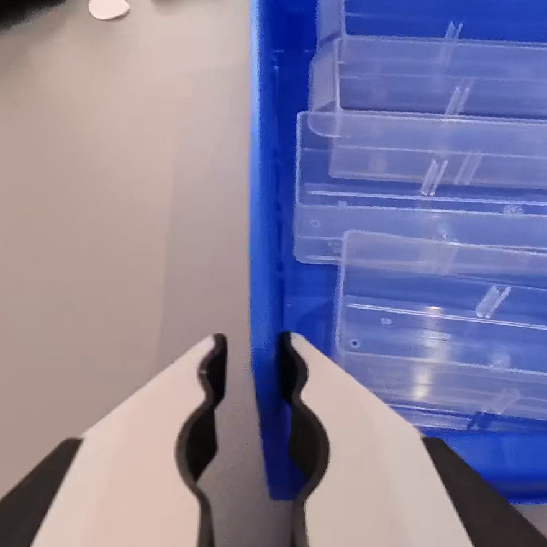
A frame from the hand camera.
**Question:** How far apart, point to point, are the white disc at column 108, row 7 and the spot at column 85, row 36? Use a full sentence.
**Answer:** The spot at column 85, row 36 lies at a distance from the white disc at column 108, row 7 of about 3.1cm.

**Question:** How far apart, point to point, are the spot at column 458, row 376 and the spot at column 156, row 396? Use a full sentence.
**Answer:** The spot at column 156, row 396 lies at a distance from the spot at column 458, row 376 of about 12.7cm.

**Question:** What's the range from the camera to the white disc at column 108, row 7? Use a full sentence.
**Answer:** The camera sees the white disc at column 108, row 7 at a depth of 37.3cm.

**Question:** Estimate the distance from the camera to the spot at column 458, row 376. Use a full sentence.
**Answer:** Looking through the camera, the spot at column 458, row 376 is about 18.6cm away.

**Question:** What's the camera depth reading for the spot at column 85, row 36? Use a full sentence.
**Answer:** The camera is separated from the spot at column 85, row 36 by 35.6cm.

